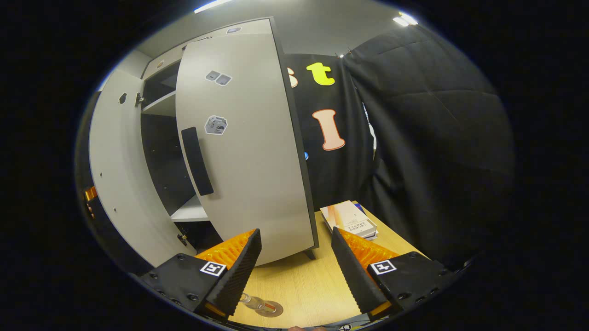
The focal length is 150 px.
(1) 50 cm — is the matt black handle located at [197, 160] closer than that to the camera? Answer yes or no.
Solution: yes
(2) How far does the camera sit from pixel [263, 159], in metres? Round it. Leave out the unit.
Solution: 0.32
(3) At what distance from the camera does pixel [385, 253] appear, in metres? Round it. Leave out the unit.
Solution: 0.08
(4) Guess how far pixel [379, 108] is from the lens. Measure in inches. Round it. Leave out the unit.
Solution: 30
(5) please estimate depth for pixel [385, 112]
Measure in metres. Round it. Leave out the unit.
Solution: 0.72
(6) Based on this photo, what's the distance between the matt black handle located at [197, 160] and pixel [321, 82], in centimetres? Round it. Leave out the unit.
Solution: 101
